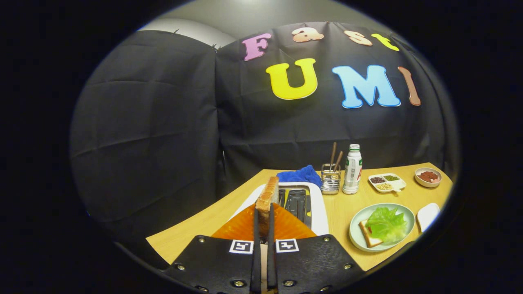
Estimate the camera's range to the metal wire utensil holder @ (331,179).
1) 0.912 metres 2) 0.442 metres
2
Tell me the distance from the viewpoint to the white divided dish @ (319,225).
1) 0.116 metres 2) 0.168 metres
1
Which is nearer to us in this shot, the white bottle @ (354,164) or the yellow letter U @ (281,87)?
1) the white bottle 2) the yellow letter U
1
